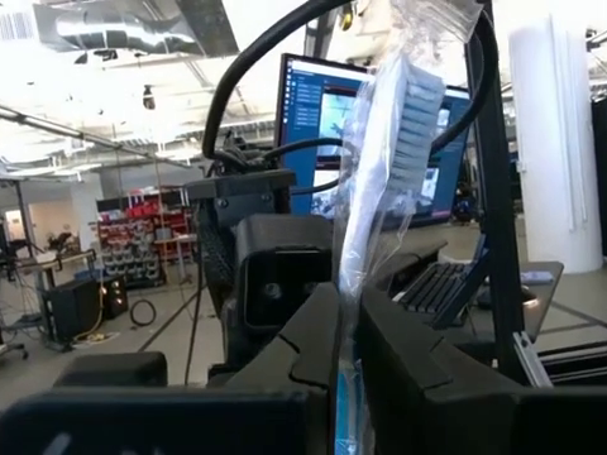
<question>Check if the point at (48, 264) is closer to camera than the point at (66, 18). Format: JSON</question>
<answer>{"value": false}</answer>
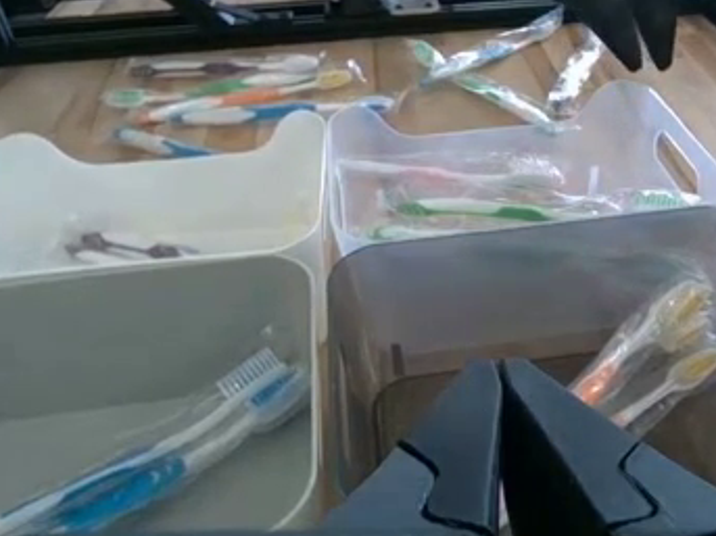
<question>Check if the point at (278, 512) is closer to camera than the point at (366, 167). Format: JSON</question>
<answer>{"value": true}</answer>
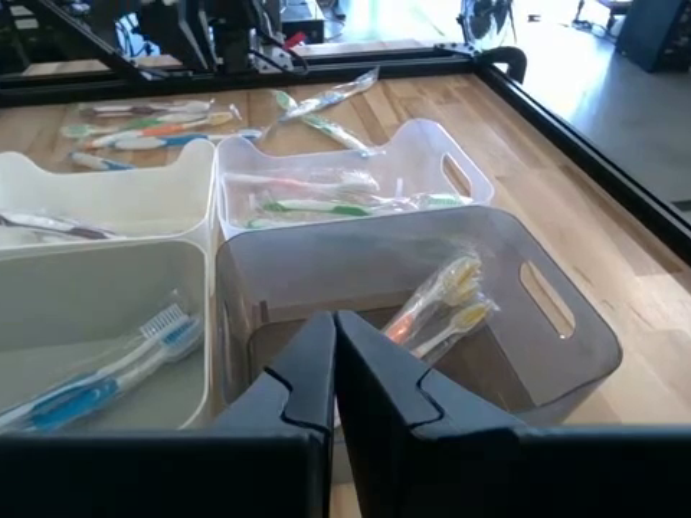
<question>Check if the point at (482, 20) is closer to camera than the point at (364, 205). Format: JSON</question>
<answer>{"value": false}</answer>
